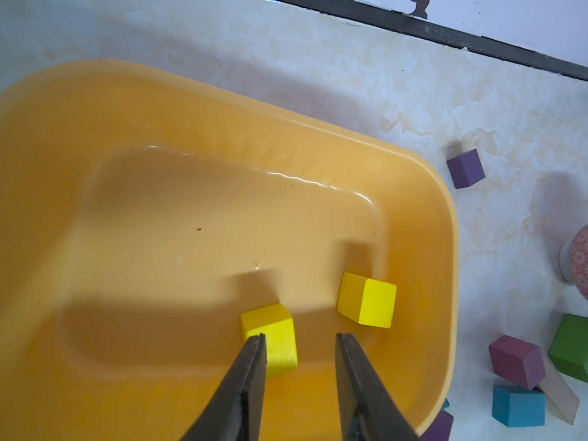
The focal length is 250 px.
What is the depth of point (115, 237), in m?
0.150
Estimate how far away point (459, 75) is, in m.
0.283
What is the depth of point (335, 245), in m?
0.203
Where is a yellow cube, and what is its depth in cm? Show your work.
Location: (367, 296)
Opposite edges: (339, 295), (393, 306)
Apparent span = √((393 - 339)² + (306 - 295)²) = 55 px
Real span ≈ 4.0 cm
Distance from the camera = focal length · real span / apparent span = 250 · 4.0 / 55 = 18.2 cm
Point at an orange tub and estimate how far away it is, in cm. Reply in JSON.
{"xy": [152, 204], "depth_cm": 15.9}
